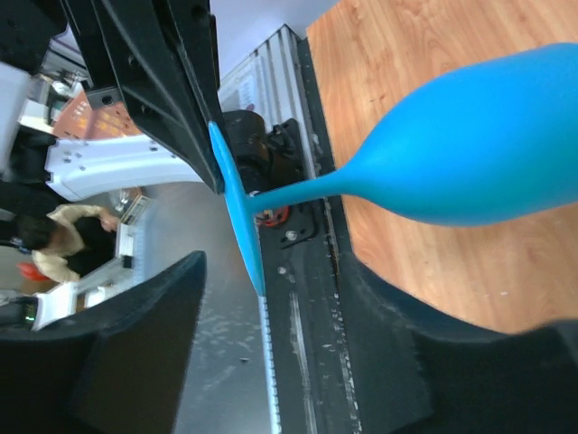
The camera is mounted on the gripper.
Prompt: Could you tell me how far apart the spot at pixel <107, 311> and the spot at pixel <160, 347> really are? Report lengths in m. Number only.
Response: 0.02

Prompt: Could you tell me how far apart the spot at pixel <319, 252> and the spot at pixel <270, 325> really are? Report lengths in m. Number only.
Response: 0.12

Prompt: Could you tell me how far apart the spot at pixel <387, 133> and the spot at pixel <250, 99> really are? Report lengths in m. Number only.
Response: 0.54

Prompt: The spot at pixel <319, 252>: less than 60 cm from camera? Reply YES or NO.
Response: YES

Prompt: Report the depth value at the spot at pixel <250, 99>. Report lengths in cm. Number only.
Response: 65

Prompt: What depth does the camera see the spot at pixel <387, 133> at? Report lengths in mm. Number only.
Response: 150

